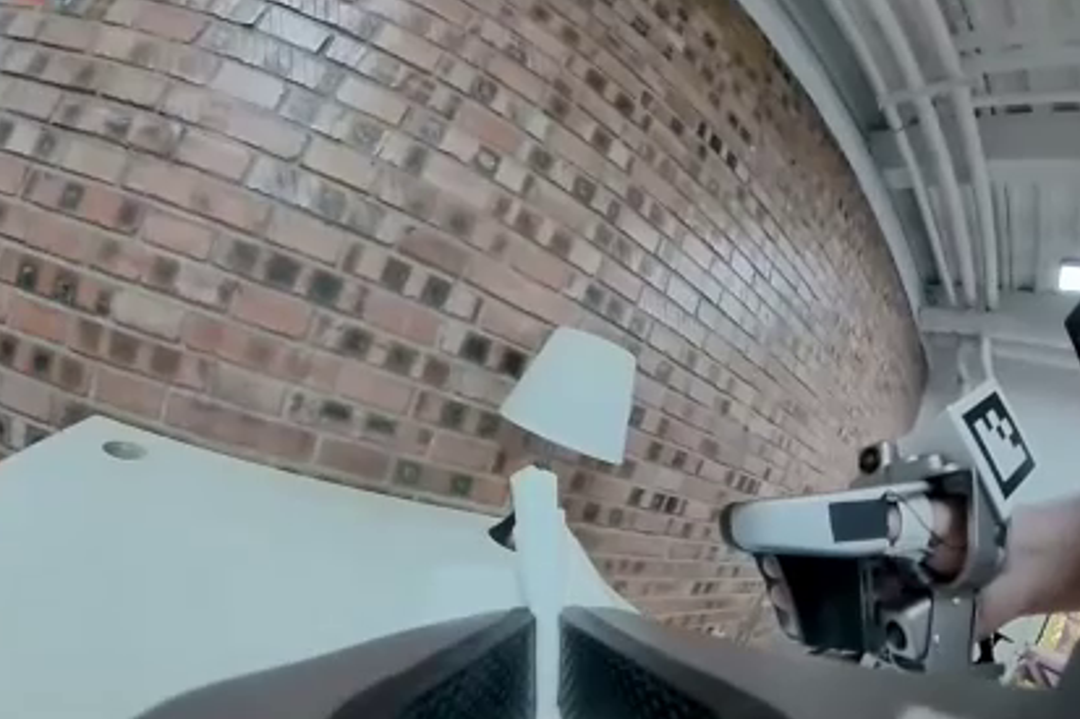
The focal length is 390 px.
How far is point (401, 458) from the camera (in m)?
0.649
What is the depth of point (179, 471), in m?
0.399
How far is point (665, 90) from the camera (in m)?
0.745
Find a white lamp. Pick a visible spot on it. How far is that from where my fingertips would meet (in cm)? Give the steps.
Where the fingertips would meet: at (563, 593), depth ≈ 11.0 cm
White lamp: at (576, 390), depth ≈ 57.4 cm
Ahead = object depth - fingertip depth = 57.4 - 11.0 = 46.4 cm
Right of the fingertips ≈ 5.0 cm
Down from the fingertips ≈ -8.5 cm
Straight-line distance = √(ahead² + right² + down²) = √(46.4² + 5.0² + (-8.5)²) = 47.4 cm
